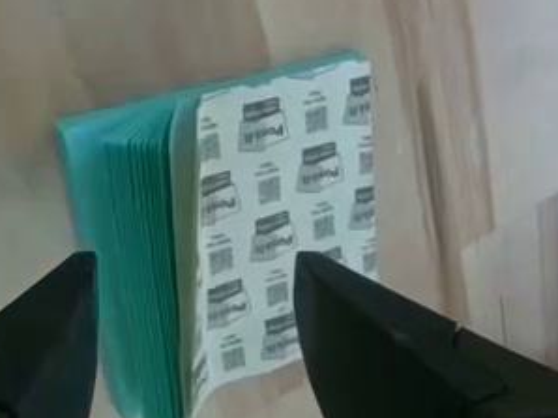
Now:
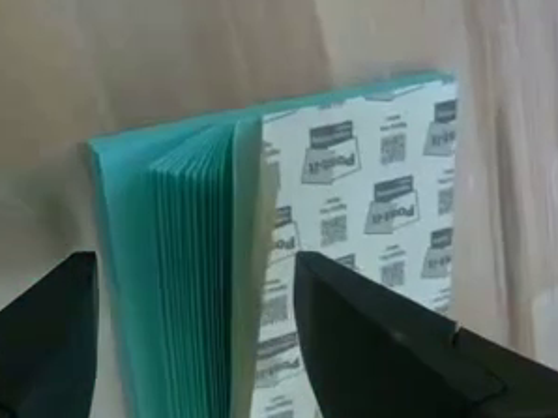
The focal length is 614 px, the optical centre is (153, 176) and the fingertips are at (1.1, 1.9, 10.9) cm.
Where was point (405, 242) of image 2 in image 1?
[332, 199]
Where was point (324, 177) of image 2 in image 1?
[257, 145]
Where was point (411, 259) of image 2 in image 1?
[338, 213]
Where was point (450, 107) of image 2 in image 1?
[363, 82]
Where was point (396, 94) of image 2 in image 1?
[316, 73]
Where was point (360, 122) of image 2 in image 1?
[285, 98]
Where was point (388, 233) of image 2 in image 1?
[317, 191]
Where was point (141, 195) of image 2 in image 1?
[97, 164]
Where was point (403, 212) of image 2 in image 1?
[329, 173]
